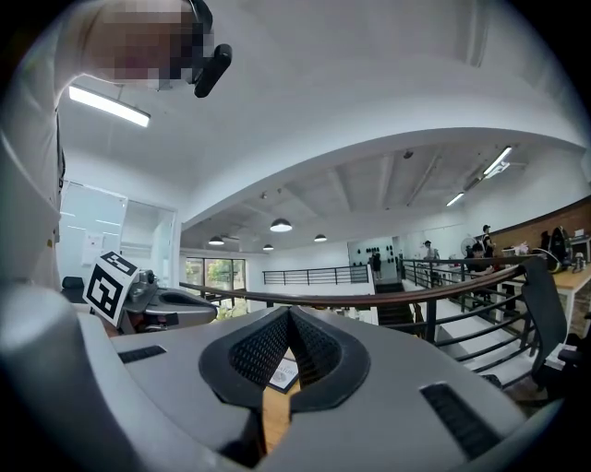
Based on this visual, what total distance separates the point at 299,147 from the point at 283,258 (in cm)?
618.5

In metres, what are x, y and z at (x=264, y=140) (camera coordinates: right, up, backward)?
(-0.376, 1.145, -1.492)

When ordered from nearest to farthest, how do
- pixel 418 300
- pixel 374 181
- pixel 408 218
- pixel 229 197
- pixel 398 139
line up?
1. pixel 418 300
2. pixel 398 139
3. pixel 229 197
4. pixel 374 181
5. pixel 408 218

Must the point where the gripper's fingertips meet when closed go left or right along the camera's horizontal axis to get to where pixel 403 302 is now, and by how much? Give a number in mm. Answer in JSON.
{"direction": "right", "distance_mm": 680}

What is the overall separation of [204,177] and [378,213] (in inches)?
258.31

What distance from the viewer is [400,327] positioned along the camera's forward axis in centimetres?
70.0

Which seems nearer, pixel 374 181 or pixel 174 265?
pixel 174 265

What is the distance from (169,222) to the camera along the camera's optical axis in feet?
6.347

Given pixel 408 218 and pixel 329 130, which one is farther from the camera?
pixel 408 218

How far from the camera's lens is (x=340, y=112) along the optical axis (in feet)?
3.572

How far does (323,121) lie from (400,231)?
20.216ft

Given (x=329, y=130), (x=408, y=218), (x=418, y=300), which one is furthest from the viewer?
(x=408, y=218)

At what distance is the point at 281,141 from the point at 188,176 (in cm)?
207.9

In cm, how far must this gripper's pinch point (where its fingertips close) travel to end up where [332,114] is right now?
165.6

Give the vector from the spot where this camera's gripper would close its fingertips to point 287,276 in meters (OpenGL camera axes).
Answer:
(-0.388, -2.025, -6.695)

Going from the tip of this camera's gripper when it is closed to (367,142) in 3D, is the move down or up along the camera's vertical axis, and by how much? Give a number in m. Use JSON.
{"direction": "up", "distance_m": 0.807}

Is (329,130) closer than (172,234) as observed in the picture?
Yes

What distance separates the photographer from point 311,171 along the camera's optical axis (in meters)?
1.305

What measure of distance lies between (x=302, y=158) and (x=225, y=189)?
3.590ft

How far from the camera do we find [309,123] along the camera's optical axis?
4.015 feet

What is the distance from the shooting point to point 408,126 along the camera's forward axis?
2.548ft

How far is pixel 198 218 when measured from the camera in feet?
6.701

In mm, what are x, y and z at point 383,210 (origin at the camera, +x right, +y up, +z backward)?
(4045, 1102, -5762)

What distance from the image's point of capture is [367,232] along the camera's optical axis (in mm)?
5963

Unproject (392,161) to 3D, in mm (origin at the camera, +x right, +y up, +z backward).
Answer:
(2440, 1831, -2859)

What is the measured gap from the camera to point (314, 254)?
6.743 meters

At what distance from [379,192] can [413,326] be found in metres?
5.011
